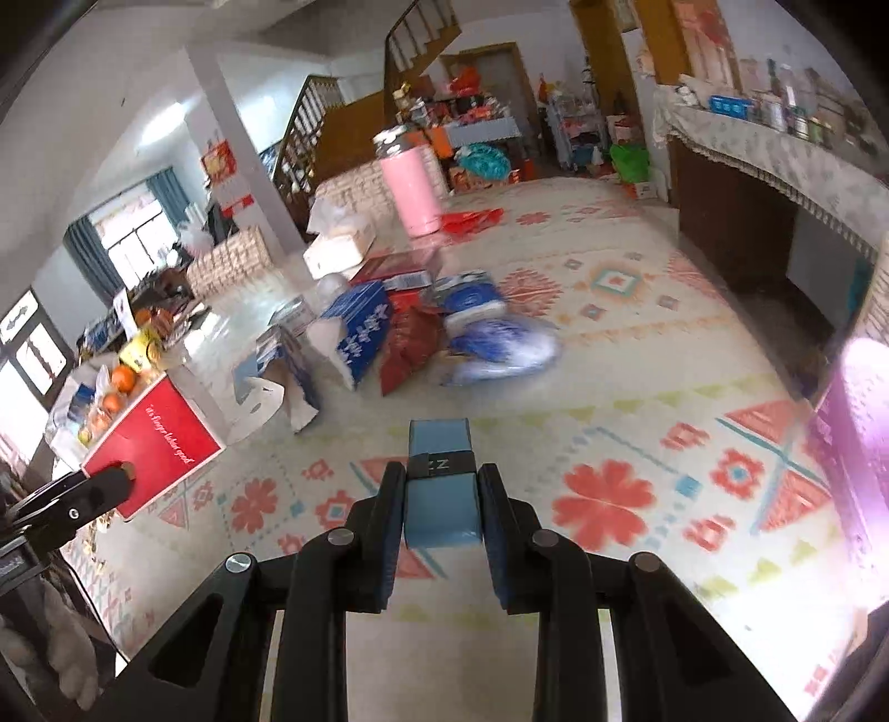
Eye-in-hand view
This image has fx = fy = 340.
With fake shallow focus locked on the nearest part of the scene, which of the pink bottle at <403, 164> or the dark red snack wrapper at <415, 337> would look softer?
Answer: The pink bottle
Cutting a taut straight cable from the camera to each object, which object, the pink bottle at <403, 164> or the dark red snack wrapper, gets the longer cable?
Answer: The pink bottle
Which of the pink bottle at <403, 164> or the dark red snack wrapper would a wiper moving upward from the image's bottom border reach sooner?
Answer: The dark red snack wrapper
